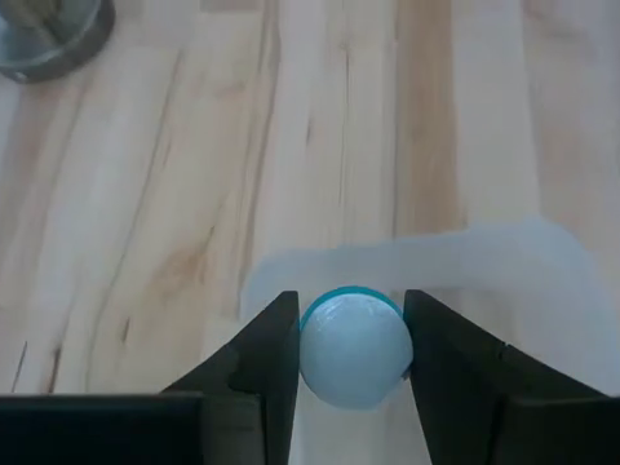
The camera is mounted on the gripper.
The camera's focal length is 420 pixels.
closer one (the point at (370,25), the point at (568,110)):
the point at (568,110)
the point at (603,381) depth from viewpoint:
19.1 cm
the point at (92,97) depth beyond the point at (221,253):
5.1 cm
